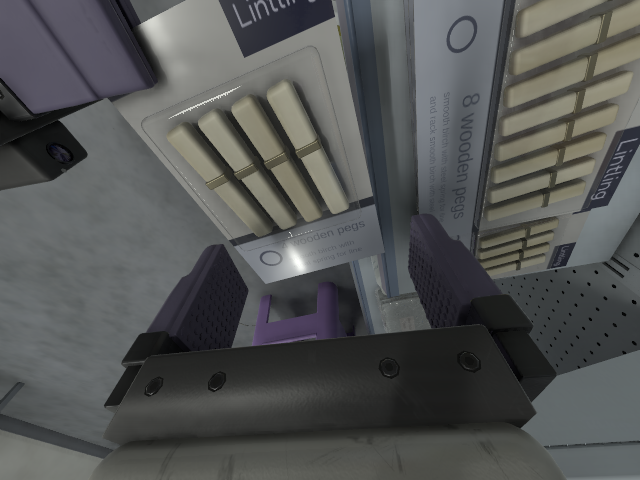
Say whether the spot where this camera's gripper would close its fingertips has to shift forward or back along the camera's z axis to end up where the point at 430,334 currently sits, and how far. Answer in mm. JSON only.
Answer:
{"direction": "back", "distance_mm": 70}

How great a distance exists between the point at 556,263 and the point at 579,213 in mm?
77

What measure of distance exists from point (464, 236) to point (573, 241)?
133mm

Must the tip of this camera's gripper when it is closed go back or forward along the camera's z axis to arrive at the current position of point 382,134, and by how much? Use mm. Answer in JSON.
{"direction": "forward", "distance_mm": 83}

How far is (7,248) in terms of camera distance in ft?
2.70

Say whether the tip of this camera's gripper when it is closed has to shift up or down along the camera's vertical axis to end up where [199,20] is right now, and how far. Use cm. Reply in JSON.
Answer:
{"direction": "up", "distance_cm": 9.7}

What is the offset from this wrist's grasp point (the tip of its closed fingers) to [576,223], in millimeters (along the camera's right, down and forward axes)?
(289, -28, 139)

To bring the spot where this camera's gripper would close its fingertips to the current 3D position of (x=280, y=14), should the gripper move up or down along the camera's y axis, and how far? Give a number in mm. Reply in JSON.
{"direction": "up", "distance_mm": 99}

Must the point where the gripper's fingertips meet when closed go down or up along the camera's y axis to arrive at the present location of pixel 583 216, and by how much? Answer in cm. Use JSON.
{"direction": "up", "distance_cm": 3.5}

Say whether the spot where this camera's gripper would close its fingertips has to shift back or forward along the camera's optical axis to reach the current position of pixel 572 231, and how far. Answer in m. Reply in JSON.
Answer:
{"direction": "forward", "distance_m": 0.146}

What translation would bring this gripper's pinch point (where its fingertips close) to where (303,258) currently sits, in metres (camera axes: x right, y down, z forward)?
(-0.013, 0.006, 0.065)

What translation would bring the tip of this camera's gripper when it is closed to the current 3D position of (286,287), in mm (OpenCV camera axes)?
(-131, 177, 808)

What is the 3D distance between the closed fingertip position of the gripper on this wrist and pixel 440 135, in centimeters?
14.4

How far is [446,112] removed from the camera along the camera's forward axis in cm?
17.9

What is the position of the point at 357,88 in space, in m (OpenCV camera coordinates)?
(0.030, -0.121, 0.192)

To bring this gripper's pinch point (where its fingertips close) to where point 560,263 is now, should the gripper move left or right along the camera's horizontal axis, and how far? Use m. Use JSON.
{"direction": "right", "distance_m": 0.309}

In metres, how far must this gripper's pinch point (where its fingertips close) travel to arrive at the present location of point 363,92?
0.15

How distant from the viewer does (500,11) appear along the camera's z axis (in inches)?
5.73

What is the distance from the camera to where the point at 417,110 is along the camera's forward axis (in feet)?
0.58
